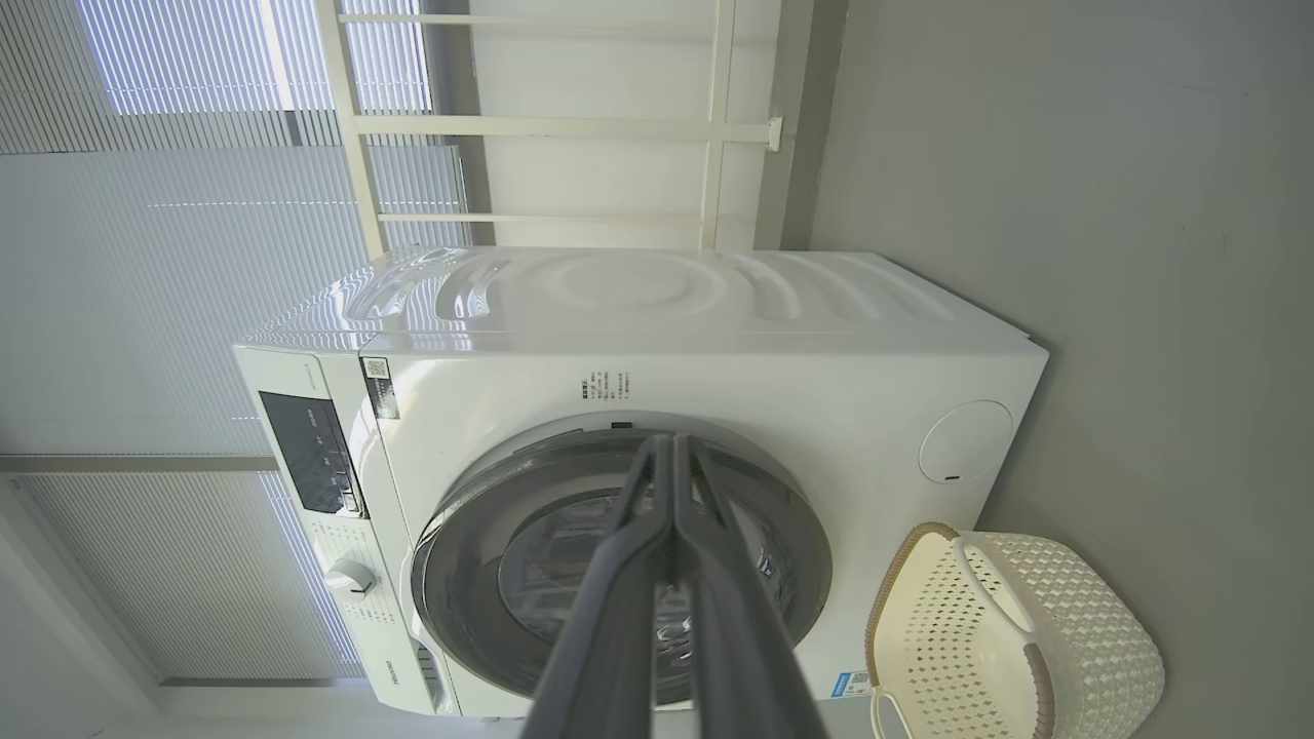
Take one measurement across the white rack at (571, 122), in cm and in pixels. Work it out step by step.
True size ≈ 75.8 cm
Opposite edges: (339, 129), (726, 118)
Size in pixels = sqrt((726 - 339)^2 + (129 - 118)^2) = 387 px
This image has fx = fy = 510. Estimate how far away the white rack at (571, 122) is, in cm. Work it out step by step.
Distance = focal length * true size / size in pixels = 510 * 75.8 / 387 = 99.9 cm
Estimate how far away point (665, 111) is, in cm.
104.7
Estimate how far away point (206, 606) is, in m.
1.803
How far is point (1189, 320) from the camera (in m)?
0.359
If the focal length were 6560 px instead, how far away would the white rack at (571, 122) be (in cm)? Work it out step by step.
Distance = focal length * true size / size in pixels = 6560 * 75.8 / 387 = 1284.9 cm
